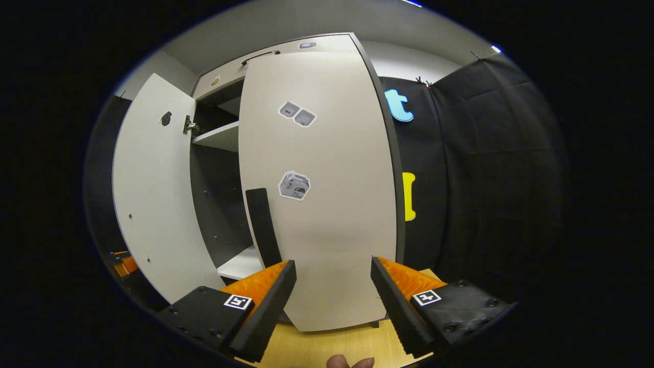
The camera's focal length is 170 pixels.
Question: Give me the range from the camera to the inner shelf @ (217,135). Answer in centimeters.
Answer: Close to 35.7cm.

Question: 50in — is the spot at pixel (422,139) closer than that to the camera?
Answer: Yes.

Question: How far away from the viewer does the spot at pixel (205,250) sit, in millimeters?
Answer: It's about 331mm away.

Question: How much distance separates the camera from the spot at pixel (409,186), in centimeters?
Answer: It's about 87.8cm away.

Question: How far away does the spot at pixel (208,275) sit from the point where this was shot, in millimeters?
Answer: Depth: 302mm.

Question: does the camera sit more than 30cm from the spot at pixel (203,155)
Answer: Yes.

